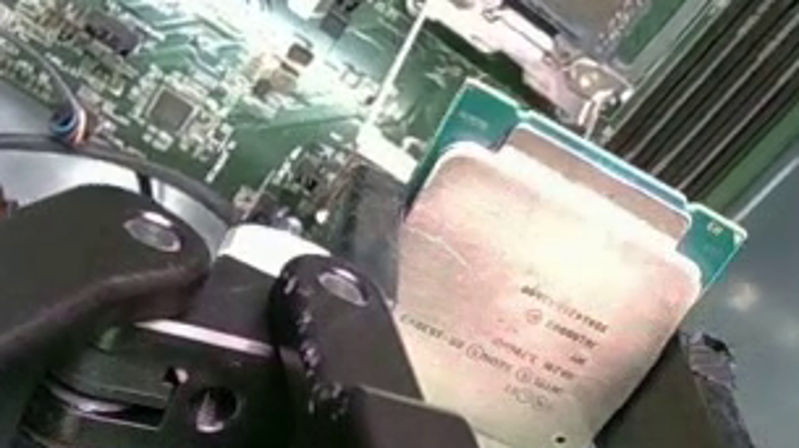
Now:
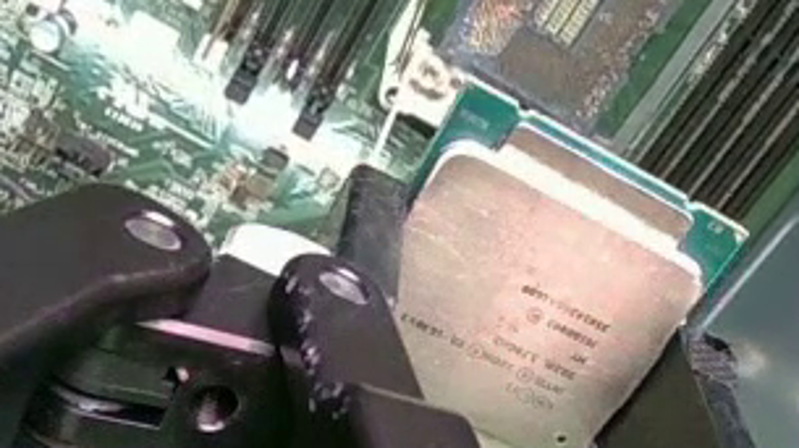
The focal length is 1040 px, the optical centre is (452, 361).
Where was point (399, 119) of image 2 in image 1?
[426, 25]
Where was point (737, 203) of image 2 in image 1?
[746, 136]
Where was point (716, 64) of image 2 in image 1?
out of view
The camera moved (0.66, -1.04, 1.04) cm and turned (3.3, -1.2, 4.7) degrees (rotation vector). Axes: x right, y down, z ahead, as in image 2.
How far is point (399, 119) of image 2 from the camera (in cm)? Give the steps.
In image 1: (426, 25)
Lens distortion: small
Without the rotation = (426, 25) rotated by (-3.3, 1.2, -4.7) degrees = (423, 92)
Disparity in y = 92 - 119 = -27 px
Pixels from centre = 92 - 361 = -269 px
Depth = (focal length × move down - pixels from centre × move ahead) / disparity = (1040 × (-1.04) - (-269) × 1.04) / (-27) = (-1081.6 - (-279.76)) / (-27) = -801.84 / (-27) = 29.7 cm
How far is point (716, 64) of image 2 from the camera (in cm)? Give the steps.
In image 1: out of view, so can't triangulate
Estimated depth ≈ 29.3 cm
